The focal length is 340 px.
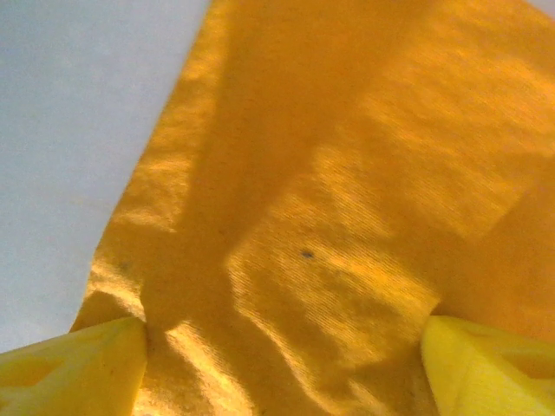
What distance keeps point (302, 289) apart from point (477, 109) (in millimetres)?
66

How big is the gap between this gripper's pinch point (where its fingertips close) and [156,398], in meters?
0.040

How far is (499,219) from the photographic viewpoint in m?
0.091

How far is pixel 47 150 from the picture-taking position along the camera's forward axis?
0.090m

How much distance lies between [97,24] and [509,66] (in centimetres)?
10.5

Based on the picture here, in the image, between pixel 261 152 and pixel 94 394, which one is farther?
pixel 261 152

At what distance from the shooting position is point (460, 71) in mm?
87

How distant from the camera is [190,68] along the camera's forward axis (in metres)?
0.088

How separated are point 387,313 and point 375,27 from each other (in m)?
0.074

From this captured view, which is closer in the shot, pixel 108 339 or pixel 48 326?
pixel 108 339

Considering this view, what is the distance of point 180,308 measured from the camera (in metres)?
0.090

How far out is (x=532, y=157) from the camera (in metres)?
0.088

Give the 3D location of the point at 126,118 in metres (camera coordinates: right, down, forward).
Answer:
(-0.040, -0.023, 0.089)

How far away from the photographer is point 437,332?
0.086m

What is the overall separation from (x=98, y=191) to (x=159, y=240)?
2.2 cm

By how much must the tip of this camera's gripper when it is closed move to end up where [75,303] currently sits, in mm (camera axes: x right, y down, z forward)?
(-60, -7, 4)

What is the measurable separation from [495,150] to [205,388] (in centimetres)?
10.0

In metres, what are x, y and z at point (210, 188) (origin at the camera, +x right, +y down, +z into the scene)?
(-0.018, -0.005, 0.090)

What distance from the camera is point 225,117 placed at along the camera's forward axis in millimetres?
89

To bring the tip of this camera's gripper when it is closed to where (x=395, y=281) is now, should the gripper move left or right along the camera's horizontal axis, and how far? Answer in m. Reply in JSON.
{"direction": "right", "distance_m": 0.030}

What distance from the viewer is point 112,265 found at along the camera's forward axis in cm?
9.2

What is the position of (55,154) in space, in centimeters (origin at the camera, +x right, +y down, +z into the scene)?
(-6.0, -1.4, 9.1)

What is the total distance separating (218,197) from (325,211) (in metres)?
0.028

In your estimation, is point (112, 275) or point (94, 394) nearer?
point (94, 394)
